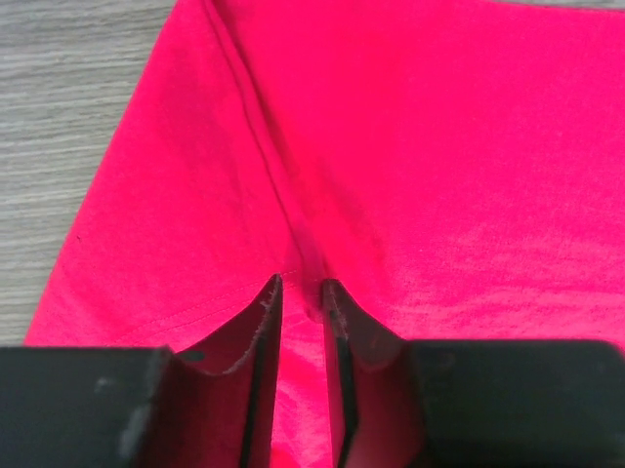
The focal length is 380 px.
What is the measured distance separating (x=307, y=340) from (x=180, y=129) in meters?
0.10

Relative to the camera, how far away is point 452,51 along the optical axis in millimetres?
126

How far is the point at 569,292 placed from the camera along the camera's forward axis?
0.540ft

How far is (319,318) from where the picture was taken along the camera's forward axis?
17.2 centimetres

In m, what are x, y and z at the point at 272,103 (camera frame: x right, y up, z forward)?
(-0.014, 0.046, 0.132)

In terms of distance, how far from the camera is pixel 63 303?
17.0 centimetres

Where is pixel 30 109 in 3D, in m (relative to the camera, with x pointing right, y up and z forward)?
(-0.102, 0.046, 0.137)

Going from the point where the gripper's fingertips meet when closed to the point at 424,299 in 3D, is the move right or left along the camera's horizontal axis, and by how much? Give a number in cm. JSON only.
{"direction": "right", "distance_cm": 5.2}

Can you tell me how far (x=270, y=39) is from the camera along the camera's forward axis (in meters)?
0.13

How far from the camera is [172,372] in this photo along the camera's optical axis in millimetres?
33

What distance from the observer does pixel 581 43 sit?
0.12 m

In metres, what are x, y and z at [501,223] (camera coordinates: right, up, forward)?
(0.075, 0.005, 0.153)

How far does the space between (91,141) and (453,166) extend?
13.6 centimetres

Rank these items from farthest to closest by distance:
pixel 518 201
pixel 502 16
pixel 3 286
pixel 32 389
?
pixel 3 286 → pixel 518 201 → pixel 502 16 → pixel 32 389

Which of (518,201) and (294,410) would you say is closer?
(518,201)

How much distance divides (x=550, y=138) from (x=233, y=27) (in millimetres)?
117

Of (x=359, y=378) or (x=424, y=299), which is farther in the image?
(x=424, y=299)

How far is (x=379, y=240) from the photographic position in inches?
6.12

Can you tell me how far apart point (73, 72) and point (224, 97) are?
0.173 ft

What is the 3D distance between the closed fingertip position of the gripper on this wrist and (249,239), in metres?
0.03

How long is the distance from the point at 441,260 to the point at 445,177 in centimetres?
3.6

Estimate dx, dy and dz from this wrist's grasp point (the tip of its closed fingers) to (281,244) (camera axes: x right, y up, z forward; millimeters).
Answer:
(-10, 15, 8)

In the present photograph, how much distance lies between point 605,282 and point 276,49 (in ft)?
0.54

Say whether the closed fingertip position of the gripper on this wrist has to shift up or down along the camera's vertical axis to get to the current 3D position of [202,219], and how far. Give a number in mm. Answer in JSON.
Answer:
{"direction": "up", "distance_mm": 25}

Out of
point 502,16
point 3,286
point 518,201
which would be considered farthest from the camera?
point 3,286

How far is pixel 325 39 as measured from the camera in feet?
0.41

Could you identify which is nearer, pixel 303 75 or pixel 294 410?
pixel 303 75
